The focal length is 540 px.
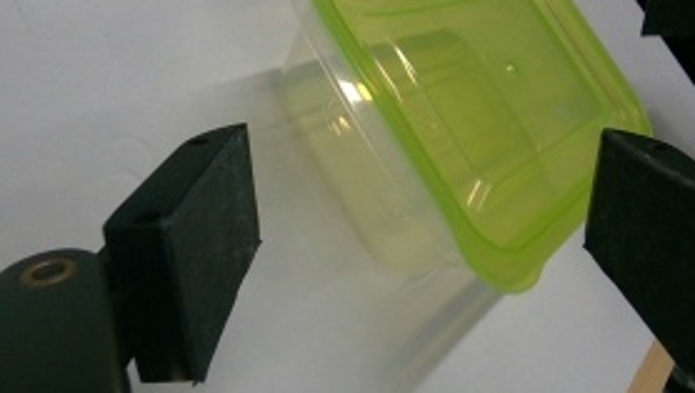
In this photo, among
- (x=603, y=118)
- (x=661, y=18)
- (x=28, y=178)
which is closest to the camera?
(x=28, y=178)

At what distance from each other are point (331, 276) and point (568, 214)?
3.07 inches

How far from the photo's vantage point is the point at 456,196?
14.2 cm

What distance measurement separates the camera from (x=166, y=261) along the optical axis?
0.07 m

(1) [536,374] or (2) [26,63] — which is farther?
(1) [536,374]

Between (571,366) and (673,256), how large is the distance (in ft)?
0.51

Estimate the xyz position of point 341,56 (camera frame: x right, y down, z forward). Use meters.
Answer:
(-0.001, -0.037, 0.144)

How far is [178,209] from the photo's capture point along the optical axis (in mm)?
77

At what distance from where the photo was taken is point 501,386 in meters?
0.19

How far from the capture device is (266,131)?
182mm

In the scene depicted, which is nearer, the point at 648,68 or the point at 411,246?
the point at 411,246

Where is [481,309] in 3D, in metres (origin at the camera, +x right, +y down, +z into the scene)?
(0.051, 0.042, 0.203)

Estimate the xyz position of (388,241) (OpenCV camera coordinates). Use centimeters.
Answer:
(1.5, 1.6, 19.1)

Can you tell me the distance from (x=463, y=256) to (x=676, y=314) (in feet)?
0.20

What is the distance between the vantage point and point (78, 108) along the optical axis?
0.15 metres

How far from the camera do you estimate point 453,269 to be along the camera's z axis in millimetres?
203

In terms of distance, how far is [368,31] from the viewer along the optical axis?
0.16 metres

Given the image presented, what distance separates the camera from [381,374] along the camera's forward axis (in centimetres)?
16.7

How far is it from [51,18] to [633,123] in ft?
0.71

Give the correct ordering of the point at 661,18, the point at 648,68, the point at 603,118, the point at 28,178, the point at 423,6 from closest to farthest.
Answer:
the point at 28,178, the point at 423,6, the point at 603,118, the point at 661,18, the point at 648,68

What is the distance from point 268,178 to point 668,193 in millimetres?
120

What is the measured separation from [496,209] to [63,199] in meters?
0.11

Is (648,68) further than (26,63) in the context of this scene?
Yes
